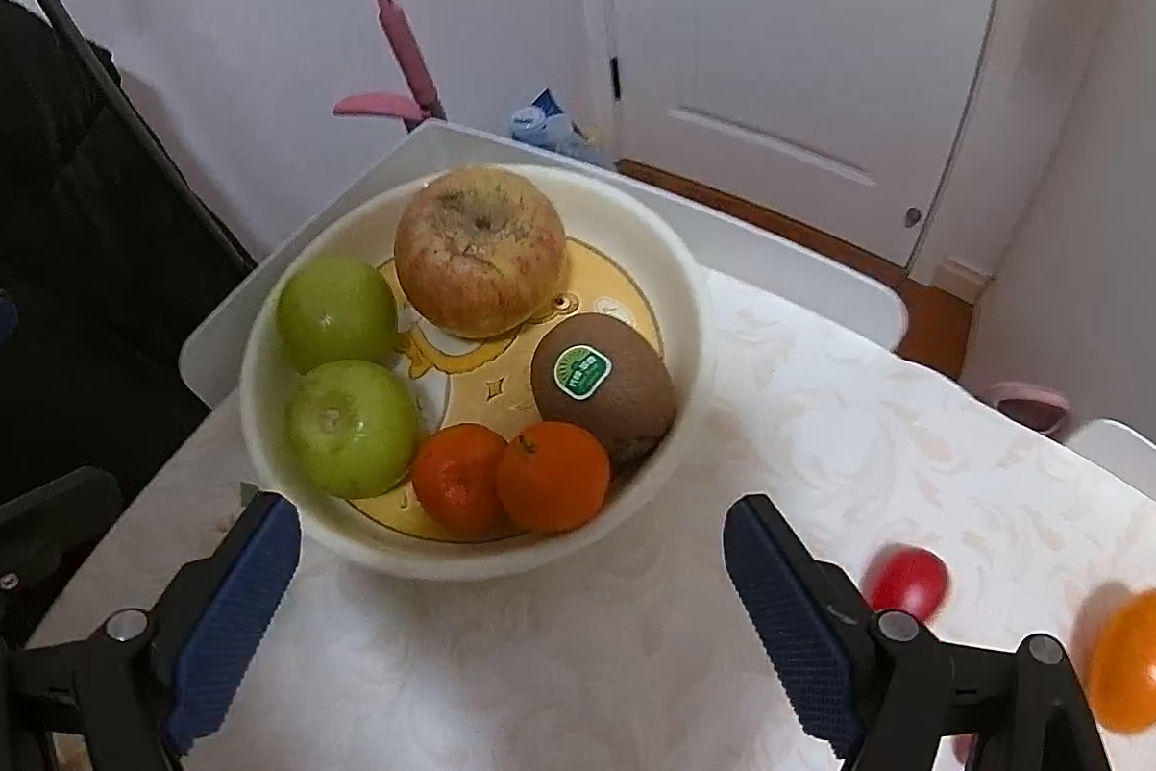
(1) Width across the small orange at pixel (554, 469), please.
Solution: 3.6cm
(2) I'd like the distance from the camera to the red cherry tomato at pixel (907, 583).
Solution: 15.5cm
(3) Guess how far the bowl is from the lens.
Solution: 26.7cm
